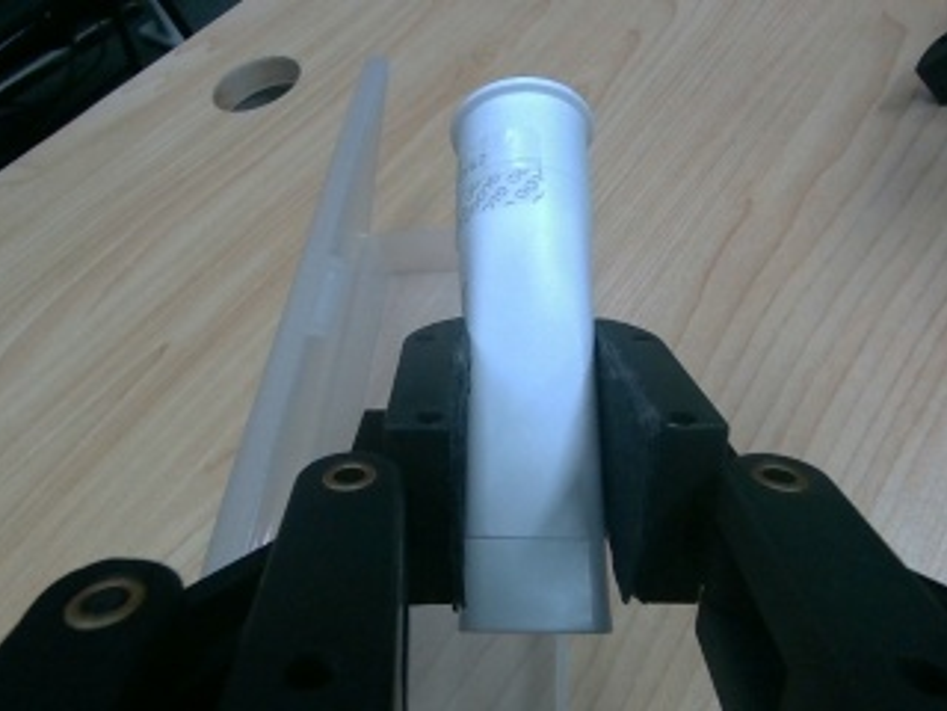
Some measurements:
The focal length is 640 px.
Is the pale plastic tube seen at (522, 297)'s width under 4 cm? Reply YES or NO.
YES
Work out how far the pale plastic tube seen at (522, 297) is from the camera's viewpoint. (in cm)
I'd estimate 10.0 cm.
